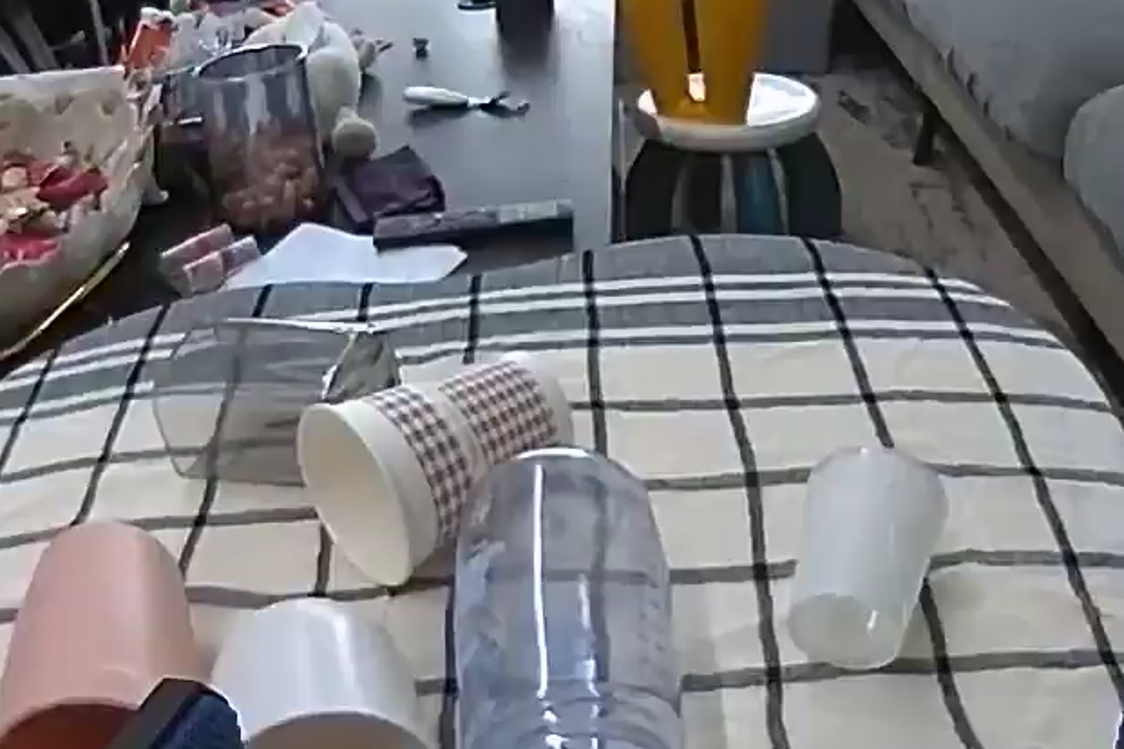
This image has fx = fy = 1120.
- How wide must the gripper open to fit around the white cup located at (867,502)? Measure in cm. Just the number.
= 4.3
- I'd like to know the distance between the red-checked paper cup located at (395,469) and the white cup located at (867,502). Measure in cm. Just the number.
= 16.4
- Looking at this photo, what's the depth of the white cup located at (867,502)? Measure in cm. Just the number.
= 37.5
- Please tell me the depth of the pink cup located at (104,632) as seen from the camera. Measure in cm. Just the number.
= 30.4
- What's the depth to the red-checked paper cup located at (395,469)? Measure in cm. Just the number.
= 38.2
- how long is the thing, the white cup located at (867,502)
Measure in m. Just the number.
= 0.078
